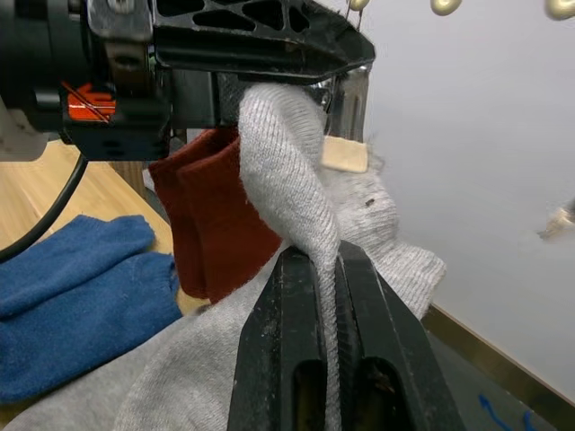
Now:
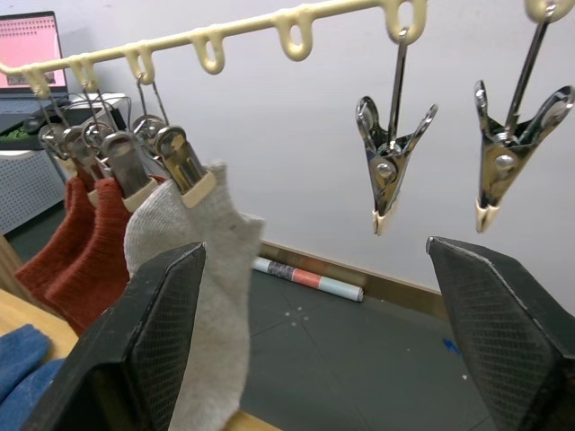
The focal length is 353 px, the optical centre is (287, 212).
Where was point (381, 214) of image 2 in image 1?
moved
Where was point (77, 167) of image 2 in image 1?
moved
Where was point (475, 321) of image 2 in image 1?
on the gripper
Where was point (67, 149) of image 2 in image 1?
moved
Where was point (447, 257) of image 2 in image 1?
on the gripper
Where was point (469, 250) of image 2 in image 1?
on the gripper
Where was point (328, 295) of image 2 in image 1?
hidden
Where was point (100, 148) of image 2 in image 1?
moved
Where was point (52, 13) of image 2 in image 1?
out of view
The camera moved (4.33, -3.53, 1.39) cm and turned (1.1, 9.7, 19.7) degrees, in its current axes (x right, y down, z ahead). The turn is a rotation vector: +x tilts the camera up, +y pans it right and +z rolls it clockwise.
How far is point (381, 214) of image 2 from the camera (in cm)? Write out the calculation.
Same point in image 1: it moved, so can't triangulate
Depth ≈ 20.1 cm
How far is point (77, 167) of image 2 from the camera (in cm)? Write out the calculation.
Same point in image 1: it moved, so can't triangulate
Depth ≈ 18.8 cm
